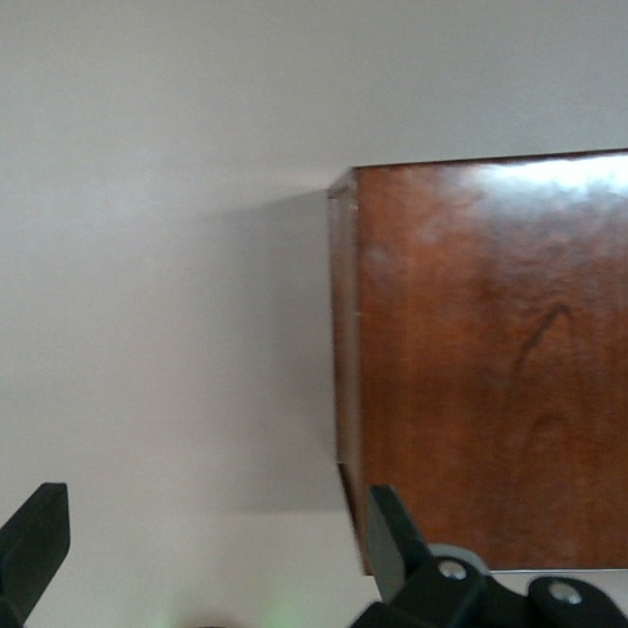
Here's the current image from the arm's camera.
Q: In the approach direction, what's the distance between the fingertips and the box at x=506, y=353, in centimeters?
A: Roughly 23.6cm.
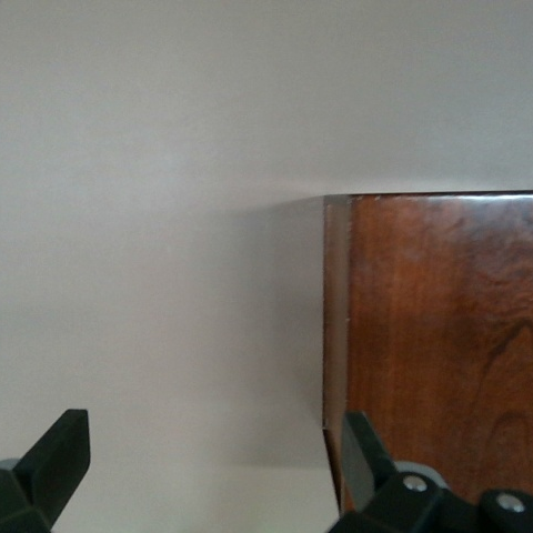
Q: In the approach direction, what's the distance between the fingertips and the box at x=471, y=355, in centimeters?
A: Roughly 22.4cm.
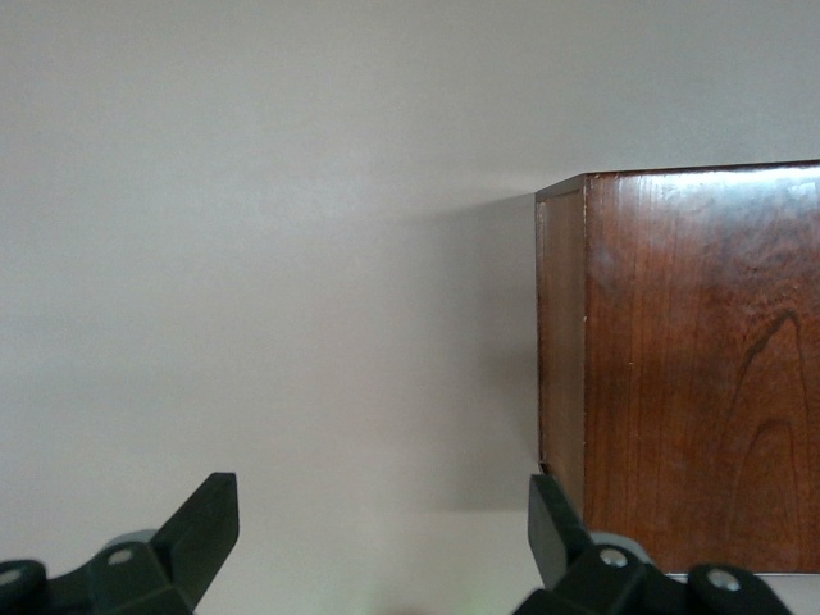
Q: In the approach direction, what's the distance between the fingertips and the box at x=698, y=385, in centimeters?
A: Roughly 23.3cm.
